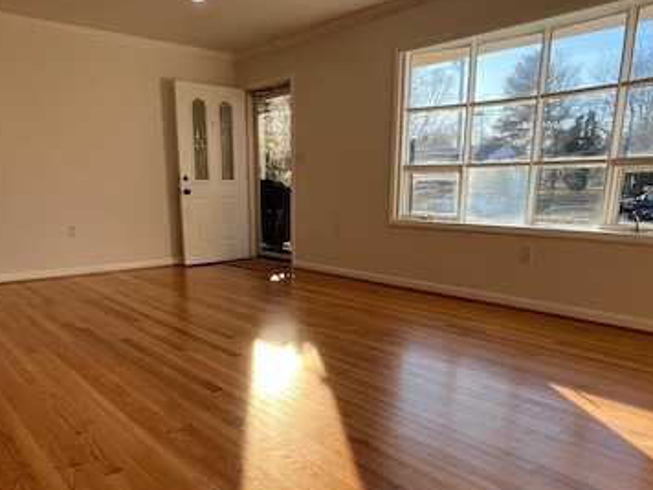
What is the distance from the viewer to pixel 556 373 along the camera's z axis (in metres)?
2.66

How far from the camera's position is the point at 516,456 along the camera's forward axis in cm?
180

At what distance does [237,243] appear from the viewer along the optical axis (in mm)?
6607

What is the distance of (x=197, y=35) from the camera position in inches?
227

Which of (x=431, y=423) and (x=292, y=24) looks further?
(x=292, y=24)

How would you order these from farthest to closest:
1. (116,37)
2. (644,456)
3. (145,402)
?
(116,37) > (145,402) > (644,456)

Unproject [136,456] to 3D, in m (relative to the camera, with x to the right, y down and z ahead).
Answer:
(-0.70, 0.78, 1.75)

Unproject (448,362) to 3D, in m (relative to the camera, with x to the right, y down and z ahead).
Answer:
(0.68, 0.67, 2.81)

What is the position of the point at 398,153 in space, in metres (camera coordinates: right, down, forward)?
(0.67, -0.82, 4.93)

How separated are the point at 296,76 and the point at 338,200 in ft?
4.88

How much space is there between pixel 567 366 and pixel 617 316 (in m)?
1.07

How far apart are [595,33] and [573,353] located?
90.0 inches

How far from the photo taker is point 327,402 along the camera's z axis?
7.34 ft

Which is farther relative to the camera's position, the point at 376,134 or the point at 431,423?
the point at 376,134

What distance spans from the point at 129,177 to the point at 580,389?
503cm

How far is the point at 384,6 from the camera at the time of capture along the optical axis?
4864 millimetres

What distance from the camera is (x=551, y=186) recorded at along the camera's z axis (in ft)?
13.2

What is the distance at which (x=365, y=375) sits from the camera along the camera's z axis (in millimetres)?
2593

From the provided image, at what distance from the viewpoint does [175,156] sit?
20.1 feet

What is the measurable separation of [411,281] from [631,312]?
186 cm

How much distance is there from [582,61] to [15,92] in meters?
4.89

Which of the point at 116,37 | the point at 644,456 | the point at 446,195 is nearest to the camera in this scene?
the point at 644,456

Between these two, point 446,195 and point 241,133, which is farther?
point 241,133
